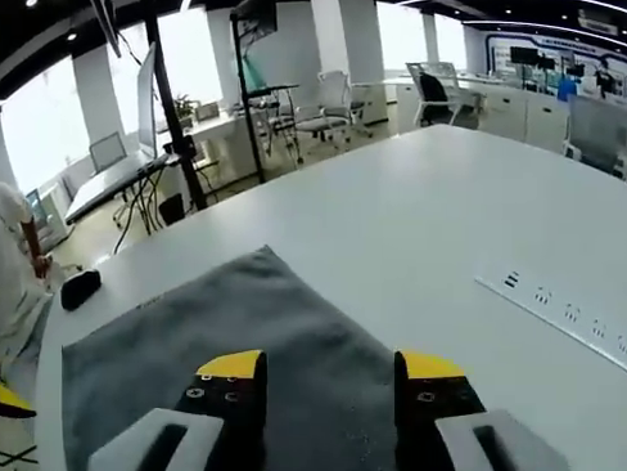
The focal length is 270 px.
> What depth would a depth sensor at the camera report for the spot at pixel (240, 71)?
1.408m
> Is the spot at pixel (199, 227) more remote from the camera than the spot at pixel (321, 116)? (Y/N)
N
> Guess how far the spot at pixel (293, 273) is from the lens.
0.315m
> How far does the camera sit from the spot at pixel (171, 272)?
0.359m
